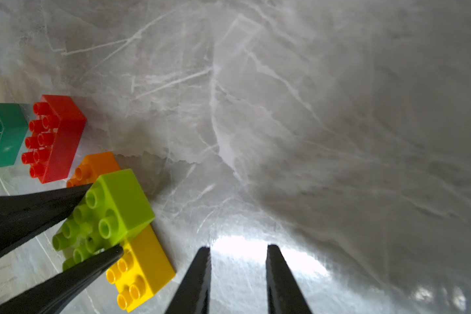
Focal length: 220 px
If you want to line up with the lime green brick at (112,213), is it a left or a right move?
left
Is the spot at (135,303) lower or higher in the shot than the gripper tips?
lower
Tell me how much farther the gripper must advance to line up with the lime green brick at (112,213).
0.021 m
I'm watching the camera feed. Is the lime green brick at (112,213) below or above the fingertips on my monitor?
above
